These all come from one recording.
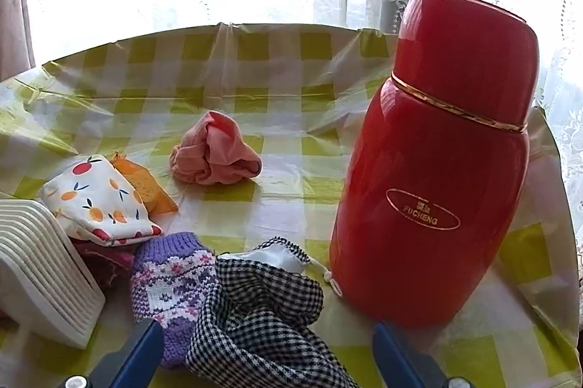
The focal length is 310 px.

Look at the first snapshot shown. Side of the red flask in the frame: right.
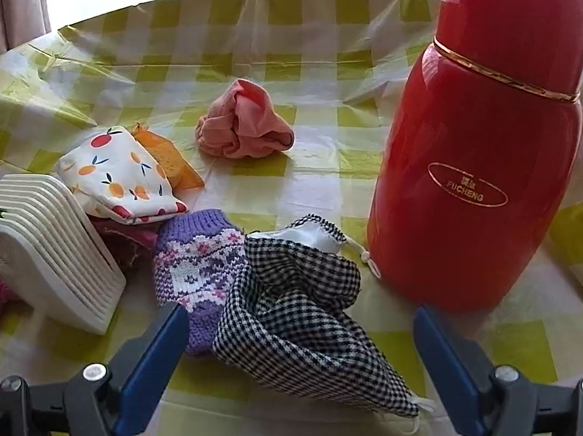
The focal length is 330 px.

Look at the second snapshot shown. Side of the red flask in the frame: right.
